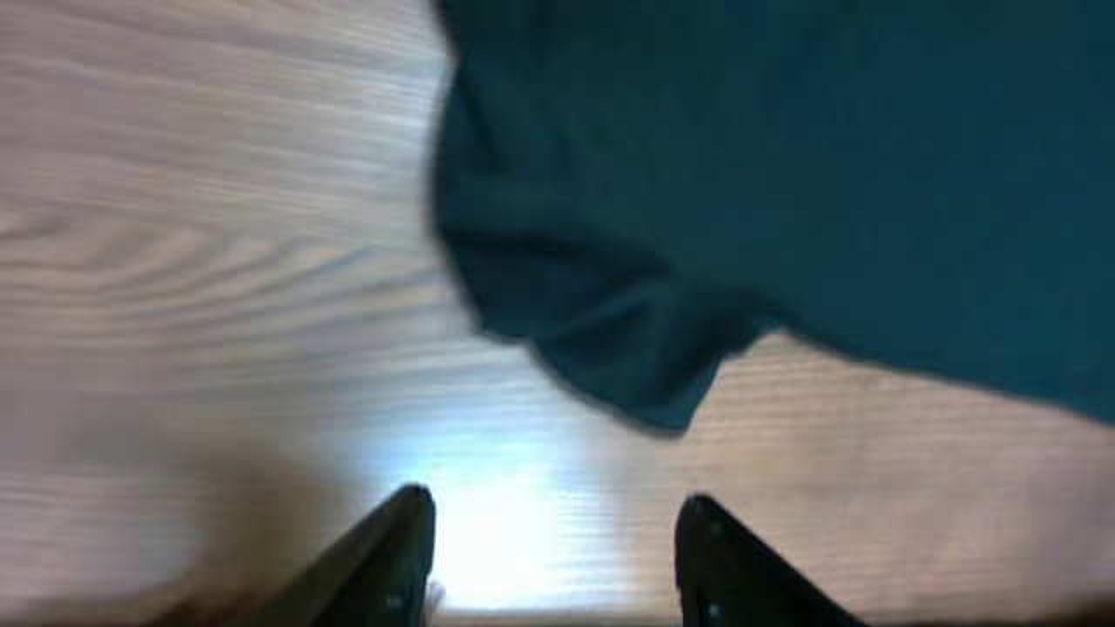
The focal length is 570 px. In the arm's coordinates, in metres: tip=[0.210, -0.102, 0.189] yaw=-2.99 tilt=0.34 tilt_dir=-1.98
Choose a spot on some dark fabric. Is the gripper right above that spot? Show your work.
Dark fabric: pixel (734, 166)
Where the gripper would land: (484, 318)
Offset right in the picture: about 0.129 m
Offset up in the picture: about 0.077 m
Picture right, in the arm's axes = (cos(yaw), sin(yaw)) = (cos(-2.99), sin(-2.99)) = (-0.989, -0.151)
Picture up, in the arm's axes = (-sin(yaw), cos(yaw)) = (0.151, -0.989)
Move = offset right * picture right + offset up * picture up = 0.129 * (-0.989, -0.151) + 0.077 * (0.151, -0.989) = (-0.116, -0.096) m
Goal = tip + move = (0.210, -0.102) + (-0.116, -0.096) = (0.094, -0.198) m
Length of the move = sqrt((-0.116)^2 + (-0.096)^2) = 0.151 m
Lined up (within 0.02 m)? 0.151 >= 0.02, so no
